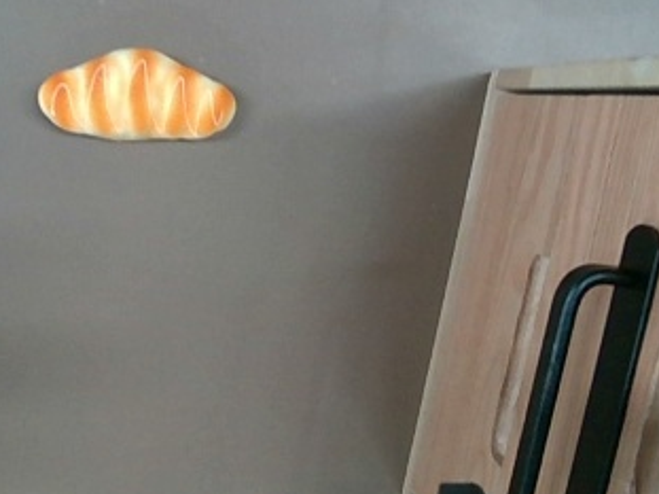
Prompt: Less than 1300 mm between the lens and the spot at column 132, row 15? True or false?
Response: True.

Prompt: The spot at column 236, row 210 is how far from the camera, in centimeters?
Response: It's roughly 60 cm from the lens.

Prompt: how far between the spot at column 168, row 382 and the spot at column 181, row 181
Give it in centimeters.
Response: I'd say 15 cm.

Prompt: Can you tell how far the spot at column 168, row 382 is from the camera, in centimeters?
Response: I'd estimate 62 cm.

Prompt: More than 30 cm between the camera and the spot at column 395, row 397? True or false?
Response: True.

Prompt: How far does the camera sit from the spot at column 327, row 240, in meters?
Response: I'd estimate 0.61 m.

